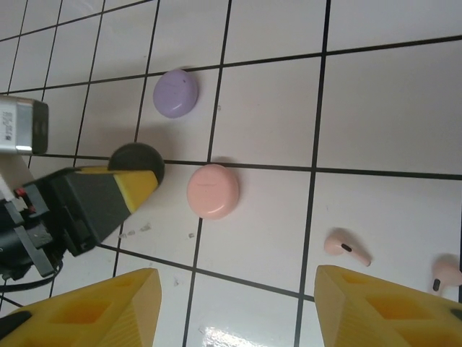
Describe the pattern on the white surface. It is marked with a grid of dark lines.
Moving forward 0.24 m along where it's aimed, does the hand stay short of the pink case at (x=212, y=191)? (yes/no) No.
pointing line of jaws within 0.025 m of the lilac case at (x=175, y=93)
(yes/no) No.
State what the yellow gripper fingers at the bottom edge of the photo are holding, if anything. Nothing visible
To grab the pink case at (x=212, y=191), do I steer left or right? Left.
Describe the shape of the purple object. The purple object is round, like a disc.
